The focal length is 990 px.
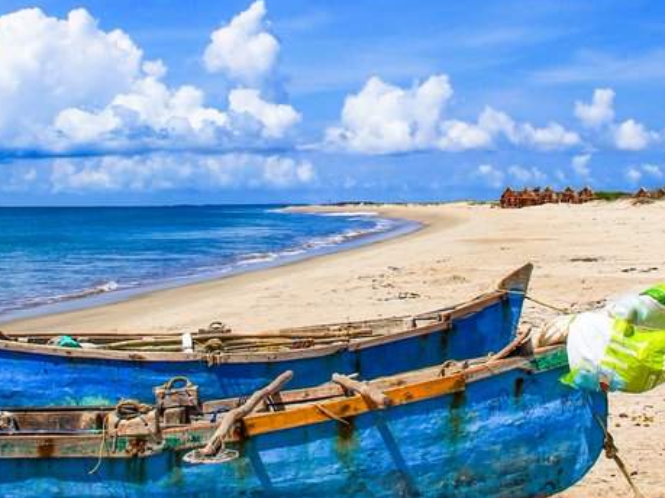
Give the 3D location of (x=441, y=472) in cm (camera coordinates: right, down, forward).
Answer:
(74, 150, 689)

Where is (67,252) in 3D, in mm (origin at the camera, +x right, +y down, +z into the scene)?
(-12910, 127, 48202)

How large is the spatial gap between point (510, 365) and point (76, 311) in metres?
17.1

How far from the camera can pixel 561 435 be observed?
7.01m

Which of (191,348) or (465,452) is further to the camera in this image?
(191,348)

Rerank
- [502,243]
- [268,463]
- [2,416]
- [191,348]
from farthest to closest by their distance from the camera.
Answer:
[502,243], [191,348], [2,416], [268,463]

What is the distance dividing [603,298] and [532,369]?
36.0ft

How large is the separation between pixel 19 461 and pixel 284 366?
3.24 m

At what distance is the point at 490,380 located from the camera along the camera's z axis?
6.77m

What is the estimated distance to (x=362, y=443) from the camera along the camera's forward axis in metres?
6.78

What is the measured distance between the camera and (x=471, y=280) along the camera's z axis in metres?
23.4

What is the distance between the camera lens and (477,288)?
2132 centimetres

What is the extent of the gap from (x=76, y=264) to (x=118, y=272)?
5.64m

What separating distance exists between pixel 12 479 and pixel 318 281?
18076mm

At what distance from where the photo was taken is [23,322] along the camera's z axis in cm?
2043

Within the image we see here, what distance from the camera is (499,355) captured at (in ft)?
23.7

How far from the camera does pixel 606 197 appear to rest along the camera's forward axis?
247ft

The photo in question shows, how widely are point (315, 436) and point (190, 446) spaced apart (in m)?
0.84

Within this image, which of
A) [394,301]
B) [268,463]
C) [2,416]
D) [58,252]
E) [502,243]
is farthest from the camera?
[58,252]

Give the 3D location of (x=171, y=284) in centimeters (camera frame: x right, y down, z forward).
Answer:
(-474, 101, 2930)

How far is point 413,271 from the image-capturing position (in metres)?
26.6

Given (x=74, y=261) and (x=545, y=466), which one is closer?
(x=545, y=466)
